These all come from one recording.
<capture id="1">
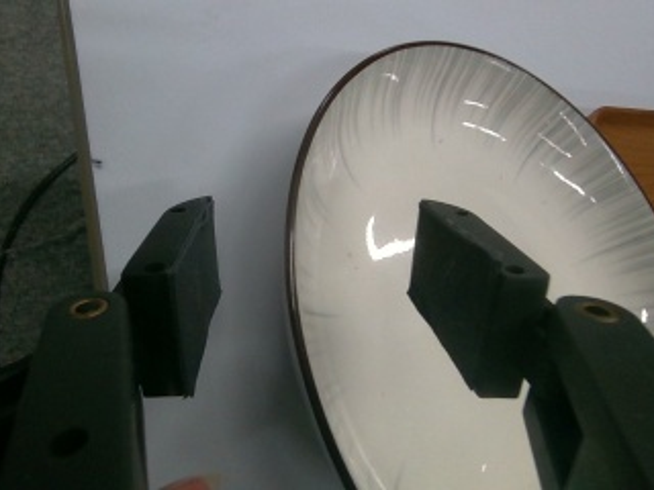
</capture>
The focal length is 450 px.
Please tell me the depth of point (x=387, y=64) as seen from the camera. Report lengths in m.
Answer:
~0.145 m
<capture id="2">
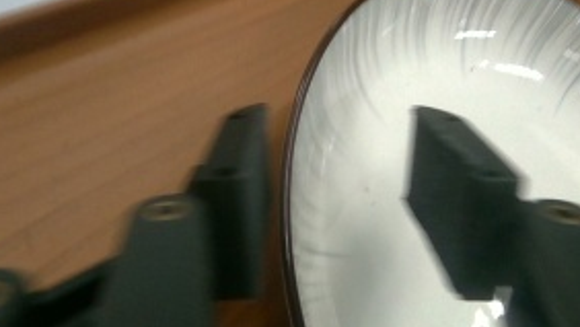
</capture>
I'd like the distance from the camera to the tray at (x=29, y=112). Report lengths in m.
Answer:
~0.107 m
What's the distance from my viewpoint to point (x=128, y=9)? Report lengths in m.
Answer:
~0.121 m
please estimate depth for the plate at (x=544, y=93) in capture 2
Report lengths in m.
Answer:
~0.166 m
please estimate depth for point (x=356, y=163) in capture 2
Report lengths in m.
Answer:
~0.126 m
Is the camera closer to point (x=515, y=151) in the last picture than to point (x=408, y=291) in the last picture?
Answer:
no
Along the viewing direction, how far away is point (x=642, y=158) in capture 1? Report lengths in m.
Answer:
~0.275 m
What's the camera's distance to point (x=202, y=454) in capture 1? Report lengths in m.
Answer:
~0.107 m
